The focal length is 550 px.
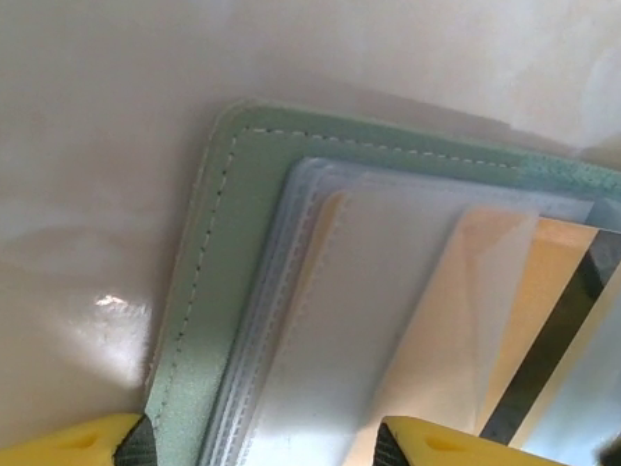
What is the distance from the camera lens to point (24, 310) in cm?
7.2

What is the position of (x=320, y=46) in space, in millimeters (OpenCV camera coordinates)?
(1, -26, 77)

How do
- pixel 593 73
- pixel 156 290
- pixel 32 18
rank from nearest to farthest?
1. pixel 32 18
2. pixel 156 290
3. pixel 593 73

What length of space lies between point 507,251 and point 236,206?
0.178ft

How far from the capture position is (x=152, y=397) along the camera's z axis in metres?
0.088

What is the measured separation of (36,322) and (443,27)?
0.243ft

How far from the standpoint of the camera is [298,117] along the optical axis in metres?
0.079

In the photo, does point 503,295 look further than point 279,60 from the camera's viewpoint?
Yes

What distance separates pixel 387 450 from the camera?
8.6 centimetres

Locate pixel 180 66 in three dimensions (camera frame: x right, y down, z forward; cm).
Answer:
(-1.7, -2.1, 6.9)

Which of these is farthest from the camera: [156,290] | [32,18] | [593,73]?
[593,73]

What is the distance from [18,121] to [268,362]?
0.179 ft

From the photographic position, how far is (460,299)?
4.09 inches

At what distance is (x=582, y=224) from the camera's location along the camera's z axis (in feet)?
0.387

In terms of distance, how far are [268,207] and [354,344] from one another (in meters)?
0.032

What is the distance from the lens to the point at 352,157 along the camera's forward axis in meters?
0.086

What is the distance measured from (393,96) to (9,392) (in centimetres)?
7.3

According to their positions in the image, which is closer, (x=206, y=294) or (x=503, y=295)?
(x=206, y=294)

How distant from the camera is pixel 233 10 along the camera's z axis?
0.069 metres

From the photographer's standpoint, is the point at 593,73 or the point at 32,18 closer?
the point at 32,18

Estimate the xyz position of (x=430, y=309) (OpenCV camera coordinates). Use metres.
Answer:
(0.022, 0.014, 0.102)

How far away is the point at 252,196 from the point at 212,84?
0.017 m

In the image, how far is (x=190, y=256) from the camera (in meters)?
0.081
